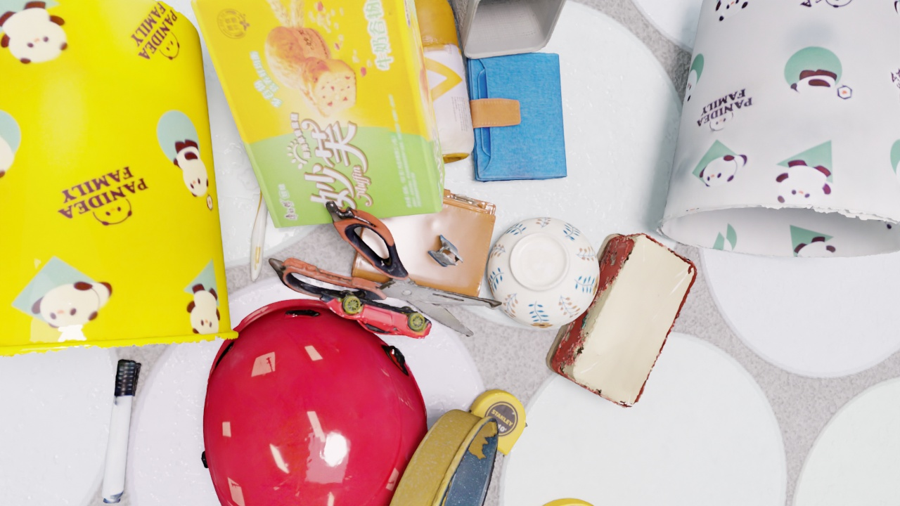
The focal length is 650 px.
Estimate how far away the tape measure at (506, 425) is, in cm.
66.5
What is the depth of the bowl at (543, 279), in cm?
63.5
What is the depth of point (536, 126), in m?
0.647
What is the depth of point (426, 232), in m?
0.633
